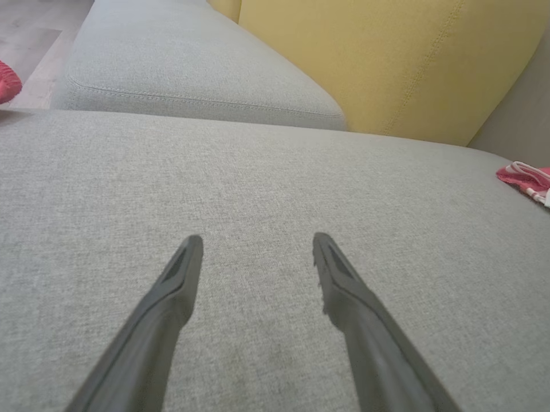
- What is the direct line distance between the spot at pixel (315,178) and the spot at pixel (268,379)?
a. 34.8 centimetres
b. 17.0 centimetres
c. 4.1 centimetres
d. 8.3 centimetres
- b
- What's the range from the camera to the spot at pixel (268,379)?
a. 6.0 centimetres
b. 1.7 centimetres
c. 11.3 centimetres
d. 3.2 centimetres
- c
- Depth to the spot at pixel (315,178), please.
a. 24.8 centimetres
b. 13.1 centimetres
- a
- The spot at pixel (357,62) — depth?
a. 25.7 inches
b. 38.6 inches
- a
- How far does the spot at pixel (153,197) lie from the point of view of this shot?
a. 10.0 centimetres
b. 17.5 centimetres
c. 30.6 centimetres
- b
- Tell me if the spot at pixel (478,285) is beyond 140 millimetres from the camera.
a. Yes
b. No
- a
